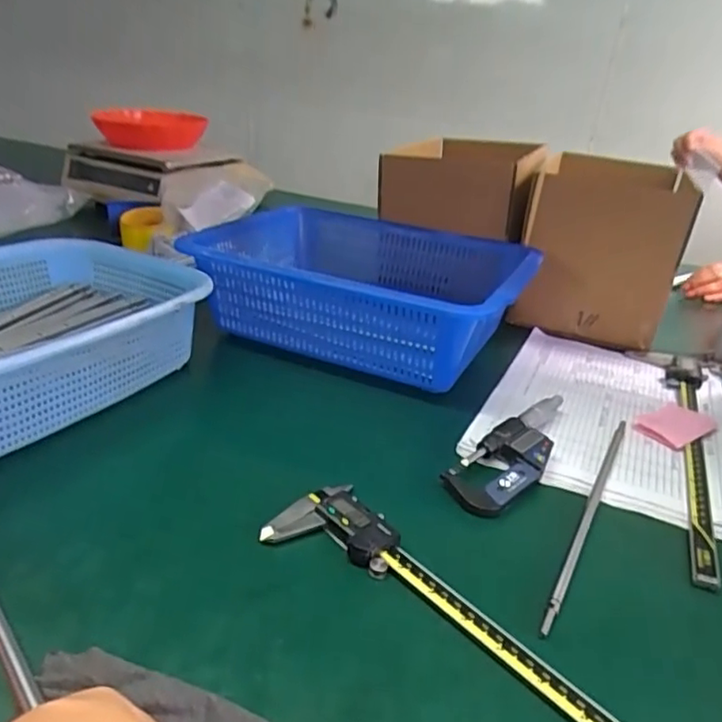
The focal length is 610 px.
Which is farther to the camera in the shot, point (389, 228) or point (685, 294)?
point (685, 294)

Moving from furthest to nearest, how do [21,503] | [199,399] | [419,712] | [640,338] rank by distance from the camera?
[640,338] → [199,399] → [21,503] → [419,712]

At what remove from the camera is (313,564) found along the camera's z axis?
395 millimetres

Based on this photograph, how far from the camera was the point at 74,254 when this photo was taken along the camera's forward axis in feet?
2.07

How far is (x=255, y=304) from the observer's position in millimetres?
627

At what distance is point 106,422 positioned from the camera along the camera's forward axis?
0.52 metres

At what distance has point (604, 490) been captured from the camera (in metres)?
0.48

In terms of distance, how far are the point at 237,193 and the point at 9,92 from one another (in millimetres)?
1141

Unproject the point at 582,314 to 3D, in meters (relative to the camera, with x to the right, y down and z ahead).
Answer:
(0.267, -0.056, 0.732)

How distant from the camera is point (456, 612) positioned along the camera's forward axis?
0.36 meters

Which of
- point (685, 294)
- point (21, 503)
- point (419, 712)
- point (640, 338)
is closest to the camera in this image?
point (419, 712)

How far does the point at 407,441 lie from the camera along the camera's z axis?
53.5 cm

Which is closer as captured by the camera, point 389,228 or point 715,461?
point 715,461

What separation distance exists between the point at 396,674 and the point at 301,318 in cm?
36.8

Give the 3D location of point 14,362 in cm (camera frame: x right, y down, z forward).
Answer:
(-23.5, 0.1, 41.2)

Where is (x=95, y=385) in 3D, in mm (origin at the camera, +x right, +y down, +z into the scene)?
(-217, 20, 495)

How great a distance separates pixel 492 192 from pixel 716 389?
341 mm

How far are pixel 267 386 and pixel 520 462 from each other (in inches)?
10.32

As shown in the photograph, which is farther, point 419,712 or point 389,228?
point 389,228

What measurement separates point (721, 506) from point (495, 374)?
250mm

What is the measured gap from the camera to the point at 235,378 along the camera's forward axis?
621mm

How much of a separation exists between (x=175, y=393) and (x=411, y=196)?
0.41 meters

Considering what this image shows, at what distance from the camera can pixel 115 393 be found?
523 mm
